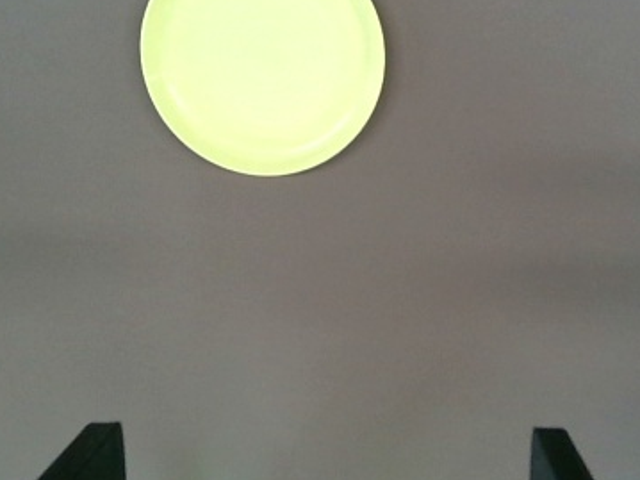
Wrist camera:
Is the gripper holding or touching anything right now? No, it's open and empty
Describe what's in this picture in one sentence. A bright yellow-green round plate, cut off by the top edge, sits on a plain grey-brown surface, with two dark gripper fingertips at the bottom corners.
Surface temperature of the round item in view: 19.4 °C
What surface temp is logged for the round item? 19.4 °C
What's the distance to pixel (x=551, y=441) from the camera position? 13.7 cm
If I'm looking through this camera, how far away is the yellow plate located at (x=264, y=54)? 53.3 cm
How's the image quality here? Soft and a bit grainy
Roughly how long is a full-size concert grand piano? About 2.7 m (9 ft)
